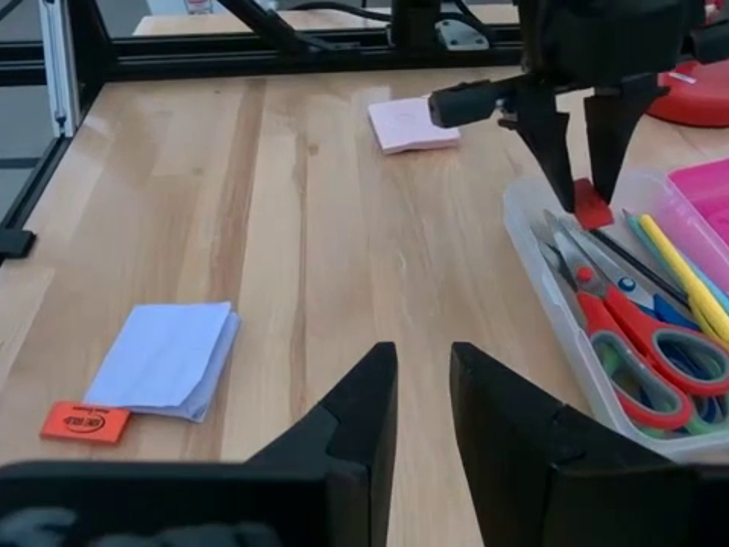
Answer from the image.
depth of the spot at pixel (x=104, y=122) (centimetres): 50.3
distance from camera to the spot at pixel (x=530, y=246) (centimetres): 33.3
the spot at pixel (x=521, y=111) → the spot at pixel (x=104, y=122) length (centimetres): 42.0
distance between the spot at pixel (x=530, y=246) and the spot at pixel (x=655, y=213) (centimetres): 12.2
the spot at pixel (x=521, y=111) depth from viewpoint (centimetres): 29.2
